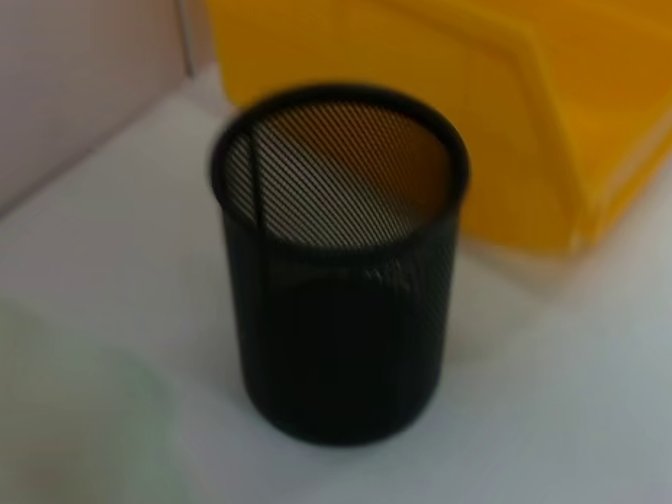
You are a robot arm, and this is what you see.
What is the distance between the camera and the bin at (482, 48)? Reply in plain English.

In camera coordinates, the bin at (482, 48) has a depth of 0.314 meters.

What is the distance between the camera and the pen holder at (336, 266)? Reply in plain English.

In camera coordinates, the pen holder at (336, 266) has a depth of 0.253 meters.

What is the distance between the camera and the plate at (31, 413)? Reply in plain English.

In camera coordinates, the plate at (31, 413) has a depth of 0.299 meters.

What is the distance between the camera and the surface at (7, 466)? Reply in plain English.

In camera coordinates, the surface at (7, 466) has a depth of 0.307 meters.

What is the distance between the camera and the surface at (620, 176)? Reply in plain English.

In camera coordinates, the surface at (620, 176) has a depth of 0.341 meters.

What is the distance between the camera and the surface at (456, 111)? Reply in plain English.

In camera coordinates, the surface at (456, 111) has a depth of 0.345 meters.

